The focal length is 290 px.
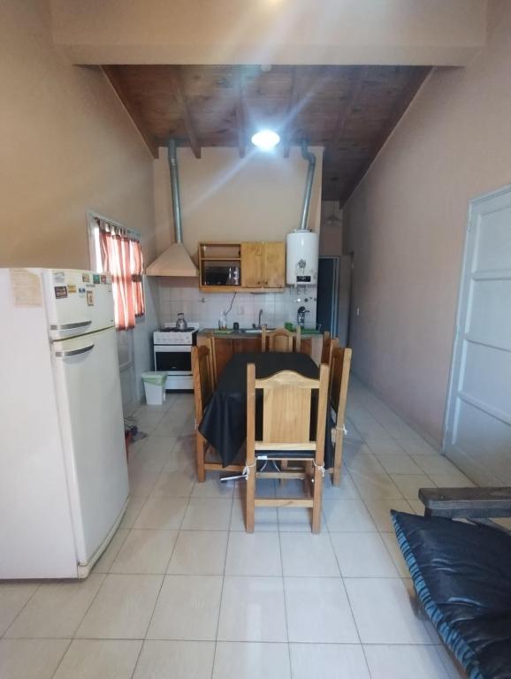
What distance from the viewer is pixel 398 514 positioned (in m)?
1.33

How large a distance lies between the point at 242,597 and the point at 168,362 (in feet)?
9.34

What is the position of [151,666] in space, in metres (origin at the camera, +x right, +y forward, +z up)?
(-0.40, 1.12, -1.25)

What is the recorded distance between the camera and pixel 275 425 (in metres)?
1.62

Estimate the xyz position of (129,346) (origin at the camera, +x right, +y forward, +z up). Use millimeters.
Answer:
(-1411, 3291, -74)

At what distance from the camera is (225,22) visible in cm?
201

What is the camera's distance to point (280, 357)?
2621 millimetres

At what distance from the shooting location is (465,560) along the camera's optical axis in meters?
1.14

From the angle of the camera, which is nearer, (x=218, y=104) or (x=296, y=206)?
(x=218, y=104)

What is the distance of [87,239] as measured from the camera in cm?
240

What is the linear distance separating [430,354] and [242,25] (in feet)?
9.52

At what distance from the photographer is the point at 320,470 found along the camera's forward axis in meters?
1.68

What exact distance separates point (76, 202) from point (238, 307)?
2351 mm

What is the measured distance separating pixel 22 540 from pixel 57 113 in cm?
261

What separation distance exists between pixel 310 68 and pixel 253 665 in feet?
13.8

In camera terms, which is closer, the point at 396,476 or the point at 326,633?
the point at 326,633

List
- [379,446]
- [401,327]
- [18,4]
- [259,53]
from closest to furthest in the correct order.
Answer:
[18,4] → [259,53] → [379,446] → [401,327]

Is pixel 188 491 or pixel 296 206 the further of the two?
pixel 296 206

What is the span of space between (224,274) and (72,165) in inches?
79.7

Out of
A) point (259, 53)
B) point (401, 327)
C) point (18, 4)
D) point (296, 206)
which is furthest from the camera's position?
point (296, 206)

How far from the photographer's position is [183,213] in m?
4.06

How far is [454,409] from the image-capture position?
237 cm

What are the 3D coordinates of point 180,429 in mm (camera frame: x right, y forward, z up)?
(-755, 2971, -907)
